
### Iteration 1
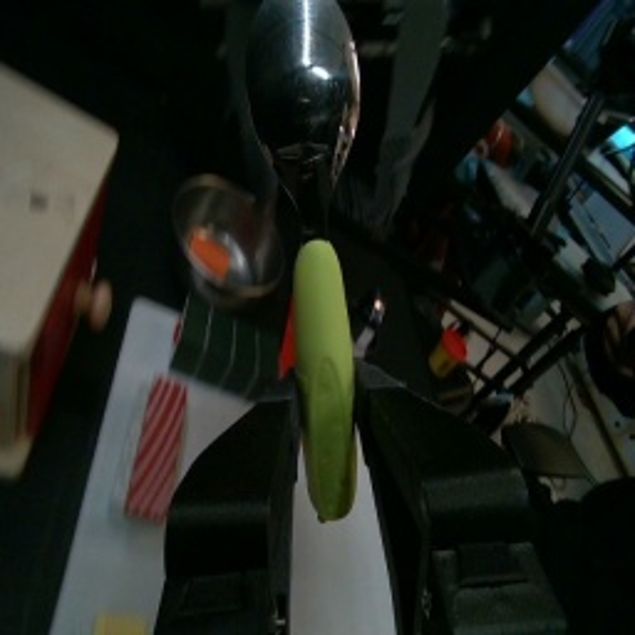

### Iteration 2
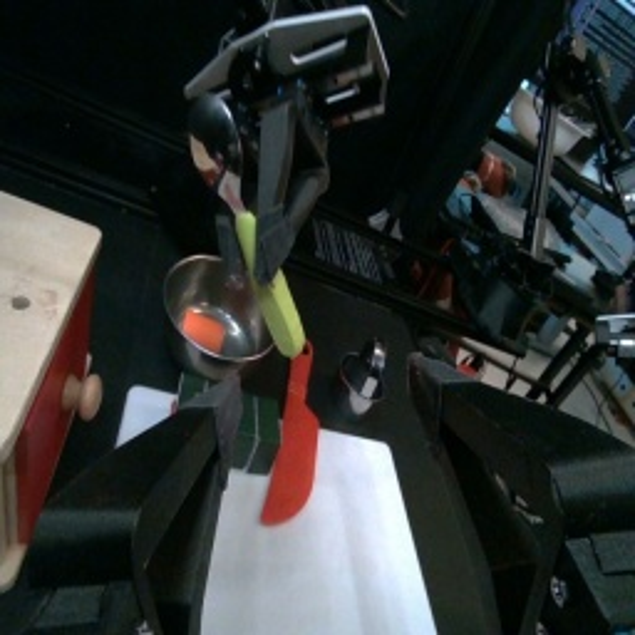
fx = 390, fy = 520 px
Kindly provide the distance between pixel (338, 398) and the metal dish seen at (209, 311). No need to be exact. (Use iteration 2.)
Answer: Roughly 158mm in a straight line.
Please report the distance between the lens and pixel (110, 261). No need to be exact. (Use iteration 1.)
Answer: I'd estimate 346mm.
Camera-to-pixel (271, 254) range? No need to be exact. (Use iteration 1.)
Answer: Roughly 414mm.
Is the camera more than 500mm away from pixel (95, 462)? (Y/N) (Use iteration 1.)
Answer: N.
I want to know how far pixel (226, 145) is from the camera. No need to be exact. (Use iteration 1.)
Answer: Roughly 474mm.
